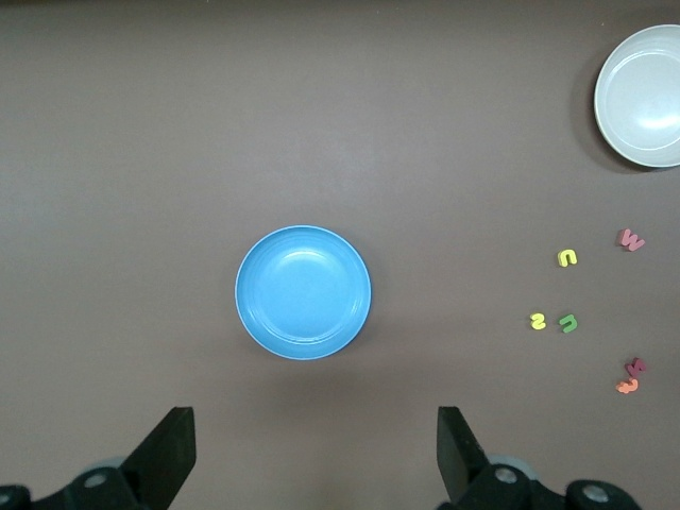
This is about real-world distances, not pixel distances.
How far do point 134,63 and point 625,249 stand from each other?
2.566ft

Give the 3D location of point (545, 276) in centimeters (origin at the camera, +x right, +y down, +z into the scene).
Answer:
(30.7, 2.6, 62.1)

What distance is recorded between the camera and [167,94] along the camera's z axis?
0.60 metres

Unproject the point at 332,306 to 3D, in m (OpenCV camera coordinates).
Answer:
(-0.017, 0.070, 0.618)

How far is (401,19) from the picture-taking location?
1.946 feet

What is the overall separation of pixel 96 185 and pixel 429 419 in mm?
619

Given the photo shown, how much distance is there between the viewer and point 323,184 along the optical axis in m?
0.61

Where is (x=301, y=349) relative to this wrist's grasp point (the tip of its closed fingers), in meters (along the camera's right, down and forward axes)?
(-0.052, 0.071, 0.448)

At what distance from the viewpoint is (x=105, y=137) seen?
23.83 inches

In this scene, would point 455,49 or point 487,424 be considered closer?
point 455,49

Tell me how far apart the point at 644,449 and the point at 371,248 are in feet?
1.76

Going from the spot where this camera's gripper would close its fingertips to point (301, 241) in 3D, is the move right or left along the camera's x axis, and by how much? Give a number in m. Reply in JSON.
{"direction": "left", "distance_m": 0.052}

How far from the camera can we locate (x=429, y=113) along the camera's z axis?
23.74 inches

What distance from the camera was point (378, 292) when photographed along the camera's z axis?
0.62m

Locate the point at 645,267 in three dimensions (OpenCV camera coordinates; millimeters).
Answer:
(460, 12, 621)

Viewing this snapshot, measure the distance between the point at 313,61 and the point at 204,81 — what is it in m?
0.16

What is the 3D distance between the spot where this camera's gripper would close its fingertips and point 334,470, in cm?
55.0

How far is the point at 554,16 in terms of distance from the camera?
0.59 meters

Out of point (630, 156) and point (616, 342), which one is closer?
point (630, 156)

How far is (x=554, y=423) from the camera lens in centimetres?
63.8

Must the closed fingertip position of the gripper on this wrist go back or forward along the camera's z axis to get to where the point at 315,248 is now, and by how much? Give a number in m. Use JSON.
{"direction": "forward", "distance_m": 0.448}

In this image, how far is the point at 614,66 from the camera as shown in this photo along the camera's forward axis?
59.1 cm

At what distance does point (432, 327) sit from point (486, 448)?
21.3cm

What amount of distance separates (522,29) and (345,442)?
67.3 centimetres
